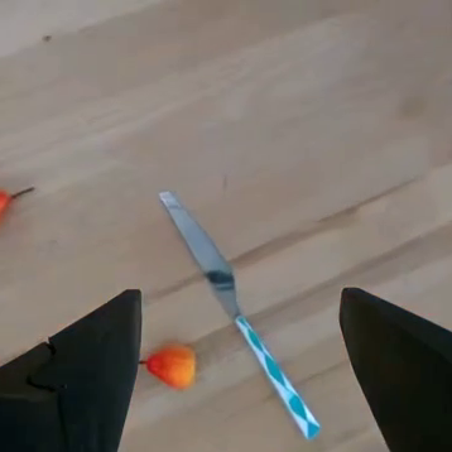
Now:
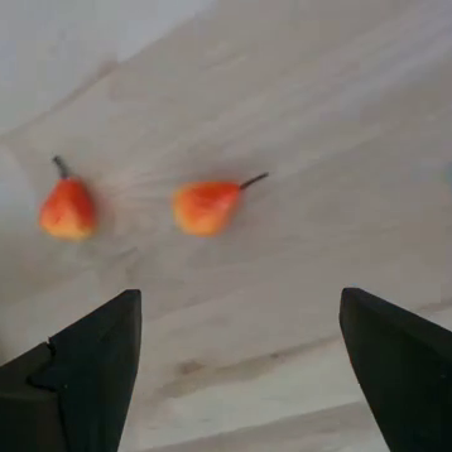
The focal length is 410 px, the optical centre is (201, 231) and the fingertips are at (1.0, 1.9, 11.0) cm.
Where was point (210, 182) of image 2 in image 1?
out of view
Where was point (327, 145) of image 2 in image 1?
[78, 172]
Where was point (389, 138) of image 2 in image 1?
[120, 170]
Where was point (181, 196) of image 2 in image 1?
out of view
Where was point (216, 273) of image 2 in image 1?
out of view
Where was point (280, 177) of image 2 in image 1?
[43, 194]
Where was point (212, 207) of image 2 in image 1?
out of view
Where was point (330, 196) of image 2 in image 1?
[81, 210]
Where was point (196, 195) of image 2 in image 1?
out of view
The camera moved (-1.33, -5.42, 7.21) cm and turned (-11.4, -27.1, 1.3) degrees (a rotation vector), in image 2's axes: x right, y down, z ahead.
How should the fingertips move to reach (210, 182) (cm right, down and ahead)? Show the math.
Same point in image 1: out of view, so can't triangulate
Depth by eye ≈ 22.4 cm
Right of the camera = (x - centre x) × depth / focal length = (210 - 201) × 22.4 / 410 = 0.5 cm
Down from the camera = (y - centre y) × depth / focal length = (182 - 231) × 22.4 / 410 = -2.7 cm
From the fingertips = (right, down, depth) - fingertips = (0.5, -2.7, 22.4) - (1.0, 1.9, 11.0) = (-0.5, -4.6, 11.4) cm
Between the fingers? no
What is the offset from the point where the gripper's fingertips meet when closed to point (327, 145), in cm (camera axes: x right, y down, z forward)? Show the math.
Same point in image 1: (78, 172)
Lens distortion: small
With the camera's turn undone = (78, 172) rotated by (11.4, 27.1, -1.3) degrees = (273, 87)
Parallax in y = 87 - 145 = -58 px
Pixels from centre = 87 - 231 = -144 px
Depth = (focal length × move down - pixels from centre × move ahead) / parallax = (410 × (-5.42) - (-144) × 7.21) / (-58) = (-2222.2 - (-1038.24)) / (-58) = -1183.96 / (-58) = 20.4 cm
Right of the camera = (x - centre x) × depth / focal length = (327 - 201) × 20.4 / 410 = 6.3 cm
Down from the camera = (y - centre y) × depth / focal length = (145 - 231) × 20.4 / 410 = -4.3 cm
From the fingertips = (right, down, depth) - fingertips = (6.3, -4.3, 20.4) - (1.0, 1.9, 11.0) = (5.3, -6.2, 9.4) cm
Between the fingers? no
